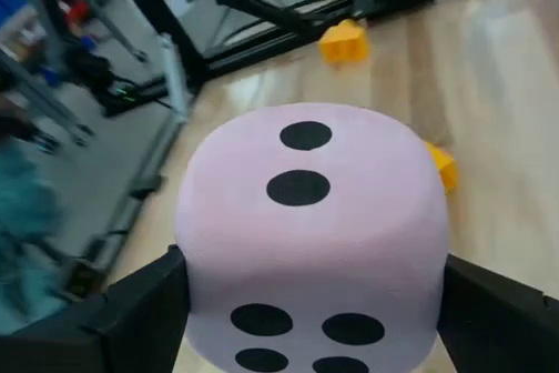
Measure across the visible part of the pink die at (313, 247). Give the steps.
True span ≈ 6.9 cm
Opposite edges: (180, 247), (447, 247)
Span in the image = 447 - 180 = 267 px
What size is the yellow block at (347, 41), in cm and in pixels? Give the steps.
True span ≈ 6.4 cm
Opposite edges: (320, 48), (365, 37)
Span in the image = √((365 - 320)² + (48 - 37)²) = 46 px
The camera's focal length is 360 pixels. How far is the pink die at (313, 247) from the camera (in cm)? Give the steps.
Depth = focal length · true span / span in the image = 360 · 6.9 / 267 = 9.3 cm
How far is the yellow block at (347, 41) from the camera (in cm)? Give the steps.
Depth = focal length · true span / span in the image = 360 · 6.4 / 46 = 50.1 cm
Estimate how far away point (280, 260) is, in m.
0.085
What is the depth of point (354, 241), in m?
0.083
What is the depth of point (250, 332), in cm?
10.3
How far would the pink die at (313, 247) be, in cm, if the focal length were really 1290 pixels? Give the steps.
Depth = focal length · true span / span in the image = 1290 · 6.9 / 267 = 33.3 cm
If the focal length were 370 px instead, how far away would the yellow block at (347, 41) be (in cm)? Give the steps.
Depth = focal length · true span / span in the image = 370 · 6.4 / 46 = 51.5 cm
